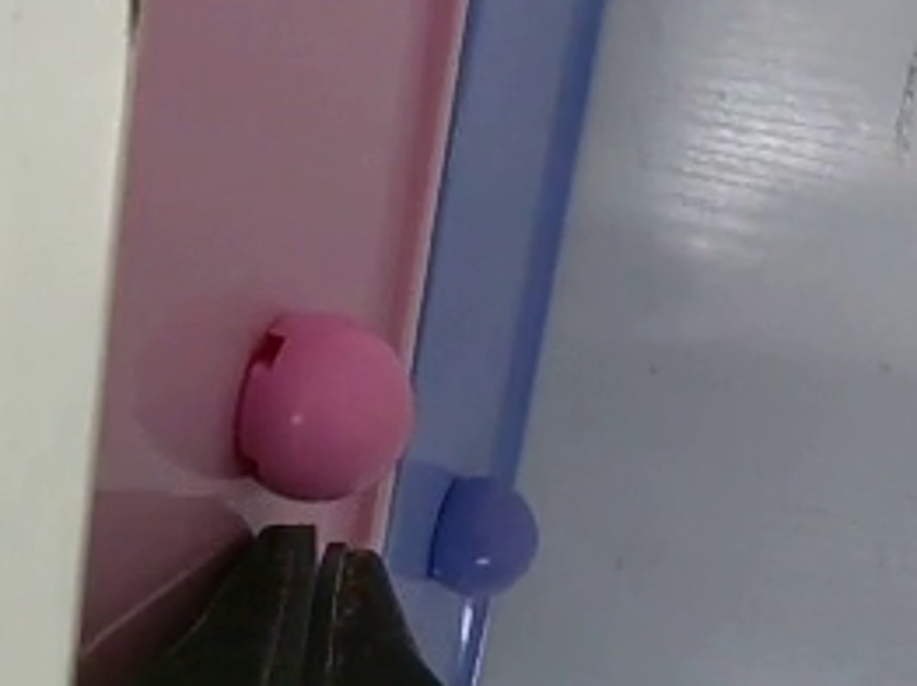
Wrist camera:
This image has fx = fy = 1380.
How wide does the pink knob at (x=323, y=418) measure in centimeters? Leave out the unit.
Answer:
1.8
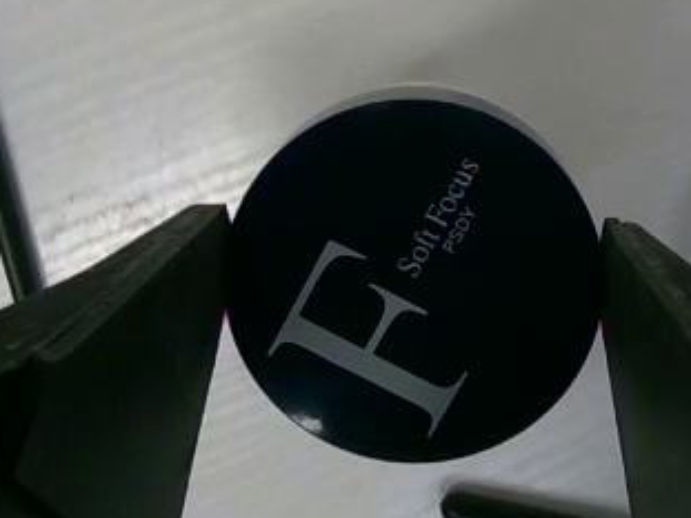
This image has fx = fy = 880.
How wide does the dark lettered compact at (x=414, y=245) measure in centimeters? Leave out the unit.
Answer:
6.0
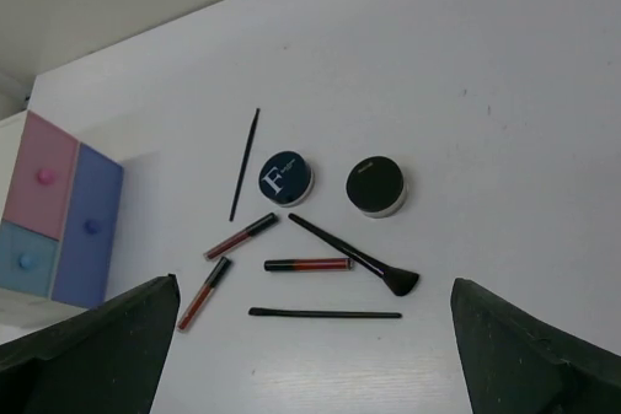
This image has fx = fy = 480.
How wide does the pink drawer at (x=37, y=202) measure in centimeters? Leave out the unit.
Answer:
6.8
